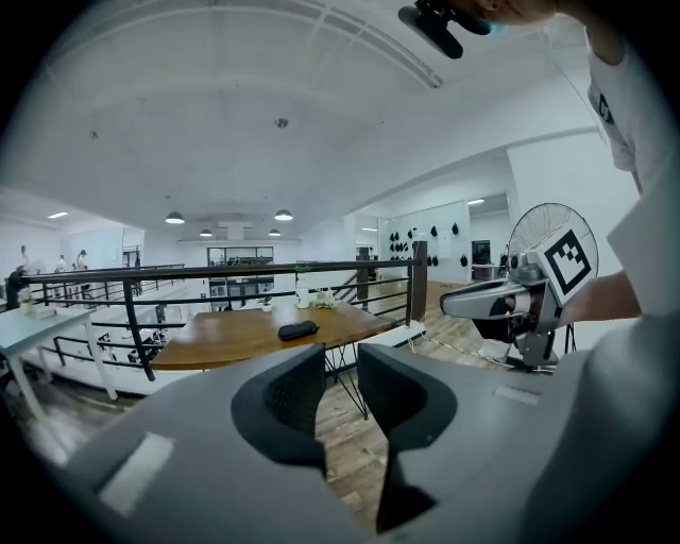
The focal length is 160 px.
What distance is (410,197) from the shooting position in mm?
3827

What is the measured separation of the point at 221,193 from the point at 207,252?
2.466 m

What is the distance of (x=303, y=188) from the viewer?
13.435 feet

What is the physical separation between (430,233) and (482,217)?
1.442 metres

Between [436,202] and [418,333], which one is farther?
[436,202]

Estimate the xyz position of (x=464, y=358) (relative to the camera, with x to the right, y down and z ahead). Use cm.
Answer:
(124.5, 92.4, 126.2)

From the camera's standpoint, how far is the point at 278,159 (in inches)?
114.37

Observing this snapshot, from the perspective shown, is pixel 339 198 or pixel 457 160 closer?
pixel 457 160

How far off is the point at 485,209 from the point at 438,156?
2683mm

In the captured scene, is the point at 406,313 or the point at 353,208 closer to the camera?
the point at 406,313

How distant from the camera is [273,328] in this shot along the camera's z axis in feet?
2.201

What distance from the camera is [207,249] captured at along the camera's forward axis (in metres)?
4.759

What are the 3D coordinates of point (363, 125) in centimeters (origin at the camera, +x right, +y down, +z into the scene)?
(38.5, -251.5, 227.2)

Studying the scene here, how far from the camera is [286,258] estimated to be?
6.001m

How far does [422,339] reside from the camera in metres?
1.790

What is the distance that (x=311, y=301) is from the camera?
1.124 metres

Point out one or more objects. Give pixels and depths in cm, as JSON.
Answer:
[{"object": "black metal railing", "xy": [214, 273], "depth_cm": 89.2}]

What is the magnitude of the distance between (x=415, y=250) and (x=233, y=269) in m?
1.983
